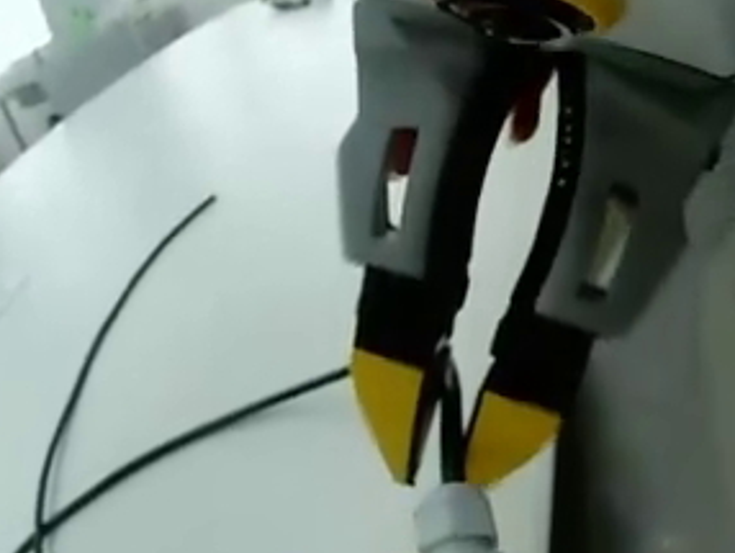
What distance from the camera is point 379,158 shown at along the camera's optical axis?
123 millimetres

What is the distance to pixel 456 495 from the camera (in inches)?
4.65

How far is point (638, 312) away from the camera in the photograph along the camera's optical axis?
10.6cm

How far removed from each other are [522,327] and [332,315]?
0.776 ft

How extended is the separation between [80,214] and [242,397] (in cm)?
46.5

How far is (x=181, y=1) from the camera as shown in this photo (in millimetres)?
2332

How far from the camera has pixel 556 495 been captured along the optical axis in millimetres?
219

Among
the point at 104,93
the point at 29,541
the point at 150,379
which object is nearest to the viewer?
the point at 29,541

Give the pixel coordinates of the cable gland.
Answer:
[461,538]

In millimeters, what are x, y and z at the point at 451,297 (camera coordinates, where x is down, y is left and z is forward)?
(5, -20, 130)

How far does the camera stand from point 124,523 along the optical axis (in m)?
0.27

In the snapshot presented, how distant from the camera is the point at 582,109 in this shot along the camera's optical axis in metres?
0.10

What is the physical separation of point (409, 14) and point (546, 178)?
13.08 inches

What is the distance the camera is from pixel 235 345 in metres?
0.35

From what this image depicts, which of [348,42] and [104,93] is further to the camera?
[104,93]

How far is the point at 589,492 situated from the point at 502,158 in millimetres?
312

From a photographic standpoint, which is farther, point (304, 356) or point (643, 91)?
point (304, 356)

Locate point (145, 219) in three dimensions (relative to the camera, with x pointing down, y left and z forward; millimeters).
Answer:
(-64, 242, 554)
